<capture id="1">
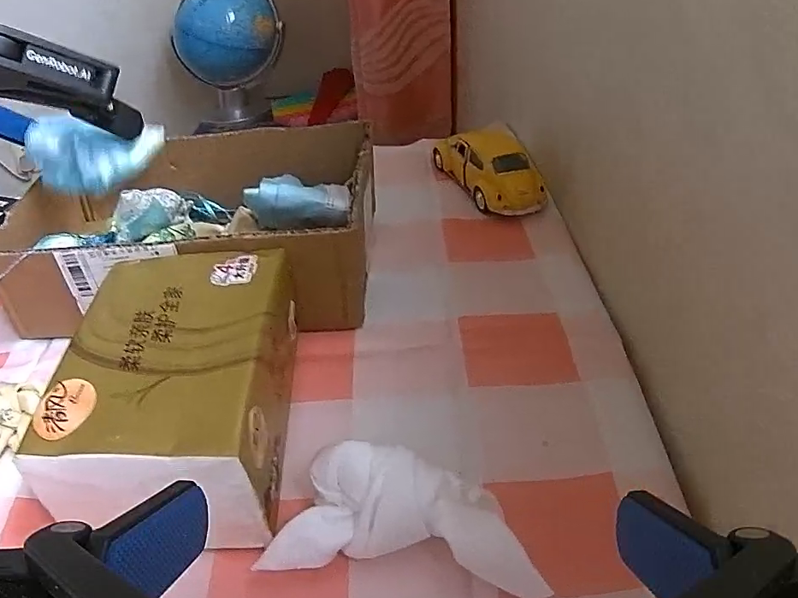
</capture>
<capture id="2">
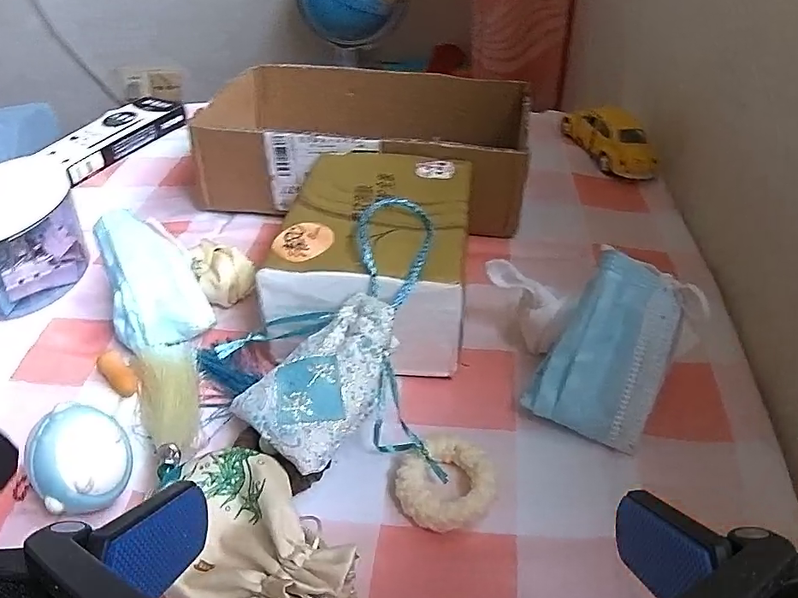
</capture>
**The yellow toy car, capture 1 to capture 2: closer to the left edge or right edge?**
right edge

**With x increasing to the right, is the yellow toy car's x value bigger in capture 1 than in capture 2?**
no

